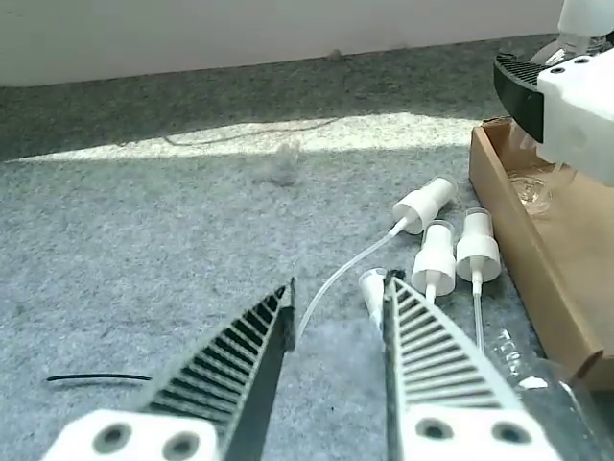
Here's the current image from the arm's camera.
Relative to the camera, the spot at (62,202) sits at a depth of 13.5in.
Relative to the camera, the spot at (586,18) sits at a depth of 7.3in.
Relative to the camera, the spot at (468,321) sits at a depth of 9.0in.
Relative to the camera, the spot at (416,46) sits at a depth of 16.4in.
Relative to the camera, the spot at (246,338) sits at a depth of 4.1in.
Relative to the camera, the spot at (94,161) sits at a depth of 14.6in.
